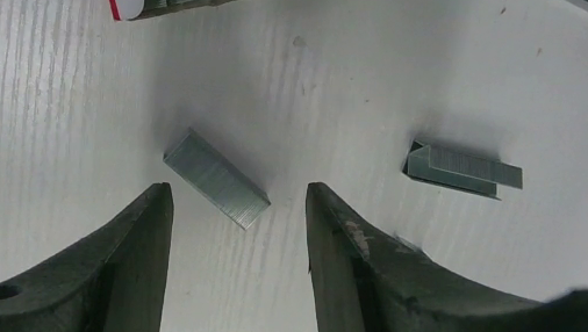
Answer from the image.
1. What is the distance between the camera and the point at 353,269 (cm)? Tell me briefly.
The distance between the lens and the point at 353,269 is 8.9 centimeters.
2. What's the depth to the point at 571,78 (cm)? Tell me briefly.
The range from the camera to the point at 571,78 is 18.4 centimeters.
3. Determine the distance from the point at 572,86 to the point at 176,266. (Unit: cm) Tell me briefly.
Straight-line distance, the point at 572,86 to the point at 176,266: 15.3 centimeters.
4. Measure the point at 571,78 to the point at 526,60, straight line. (Unit: cm) Tell me briefly.
Between the point at 571,78 and the point at 526,60, the distance is 1.9 centimeters.
5. What depth does the camera see the point at 226,4 at (cm)? Tell me briefly.
The distance from the camera to the point at 226,4 is 14.8 centimeters.
6. What distance is the point at 176,266 from the camera at (cm)? Tell me briefly.
Seen from the camera, the point at 176,266 lies at a depth of 17.3 centimeters.
